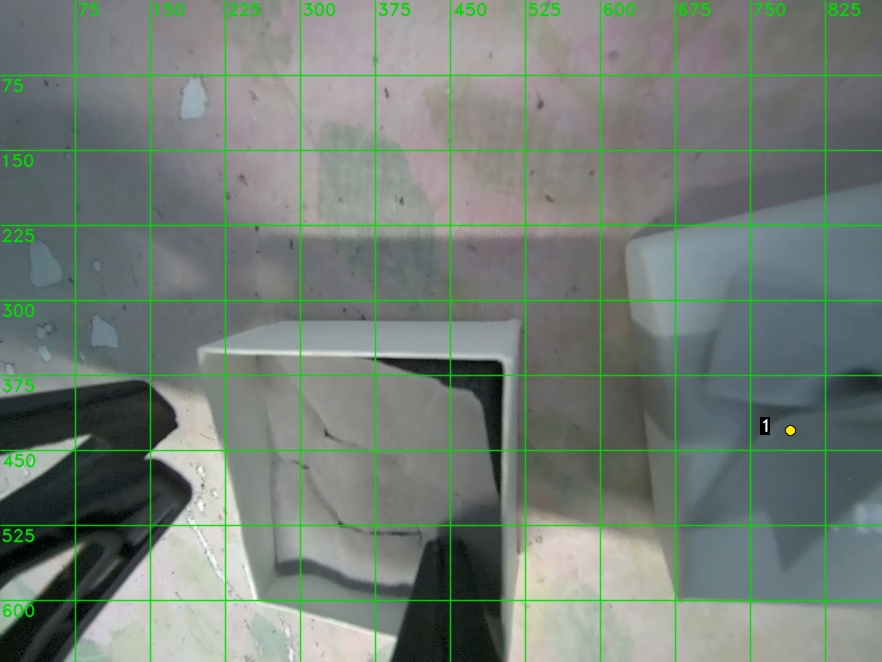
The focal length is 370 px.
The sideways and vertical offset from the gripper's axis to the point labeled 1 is 6 centimetres right and 5 centimetres up.
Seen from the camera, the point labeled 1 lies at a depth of 7 centimetres.
